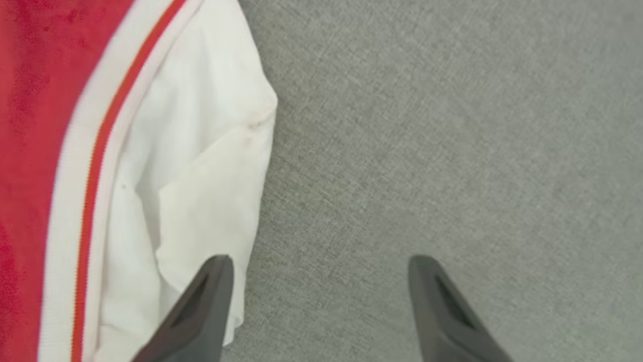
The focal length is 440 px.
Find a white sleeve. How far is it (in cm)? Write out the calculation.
Position in the image: (197, 148)
Edge pixels: (117, 171), (261, 195)
Apparent span = √((261 − 117)² + (195 − 171)²) = 146 px
Actual span ≈ 5.4 cm
Distance = focal length × actual span ÷ apparent span = 440 × 5.4 ÷ 146 = 16.3 cm
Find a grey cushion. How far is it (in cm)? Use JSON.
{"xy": [514, 123], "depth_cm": 21.9}
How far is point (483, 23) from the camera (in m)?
0.209
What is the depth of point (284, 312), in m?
0.195
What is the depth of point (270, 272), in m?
0.190
